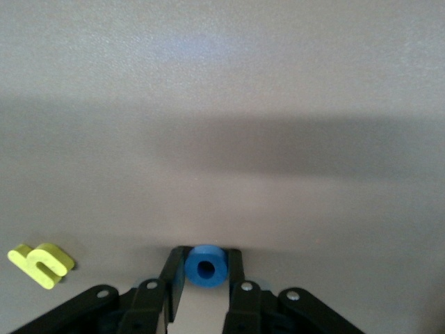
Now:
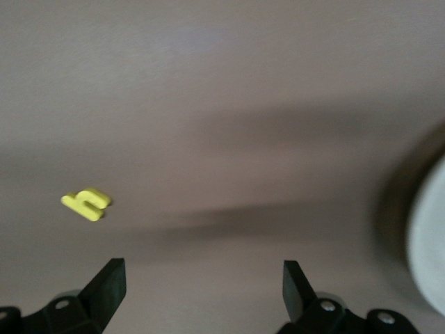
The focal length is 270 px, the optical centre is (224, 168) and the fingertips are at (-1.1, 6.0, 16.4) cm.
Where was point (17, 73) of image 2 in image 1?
out of view
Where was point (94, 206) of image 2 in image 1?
[50, 271]
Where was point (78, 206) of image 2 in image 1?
[30, 267]
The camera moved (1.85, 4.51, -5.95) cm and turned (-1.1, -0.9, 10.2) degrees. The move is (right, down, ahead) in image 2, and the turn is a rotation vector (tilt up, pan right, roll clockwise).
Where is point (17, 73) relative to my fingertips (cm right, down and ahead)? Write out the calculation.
In image 1: out of view, so can't triangulate
Depth by eye ~ 20.2 cm
Right of the camera ~ -15.7 cm
Down from the camera ~ -7.2 cm
From the fingertips = (right, down, depth) - fingertips = (-15.7, -7.2, 20.2) - (-1.1, 6.0, 16.4) = (-14.6, -13.2, 3.8) cm
If I closed now, would that point be between the fingertips? no
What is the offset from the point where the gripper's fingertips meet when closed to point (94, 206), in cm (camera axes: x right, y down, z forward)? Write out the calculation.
In image 1: (50, 271)
Lens distortion: small
Corrected for the turn = (50, 271) rotated by (1.1, 0.9, -10.2) degrees = (77, 292)
Shift in y = 292 - 206 = 86 px
Pixels from centre = 292 - 168 = 124 px
Depth = (focal length * move down - pixels from centre * move ahead) / shift = (270 * 4.51 - 124 * (-5.95)) / 86 = (1217.7 - (-737.8)) / 86 = 1955.5 / 86 = 22.7 cm
Right of the camera ~ -11.1 cm
Down from the camera ~ 3.3 cm
From the fingertips = (right, down, depth) - fingertips = (-11.1, 3.3, 22.7) - (-1.1, 6.0, 16.4) = (-10.0, -2.7, 6.3) cm
If I closed now, would that point be between the fingertips? no
